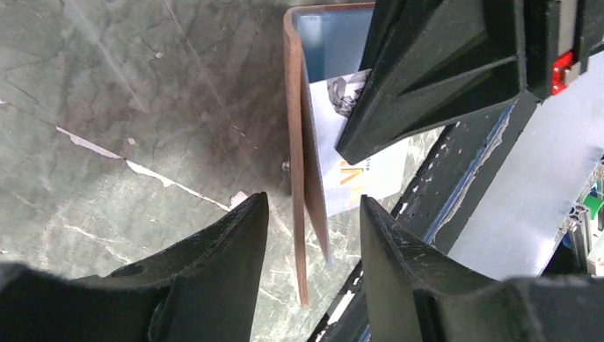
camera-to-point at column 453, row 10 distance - 0.13 meters.
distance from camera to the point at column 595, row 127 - 0.56 meters.
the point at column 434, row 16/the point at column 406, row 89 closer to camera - The point at column 434, row 16.
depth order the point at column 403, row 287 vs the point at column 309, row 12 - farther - The point at column 309, row 12.
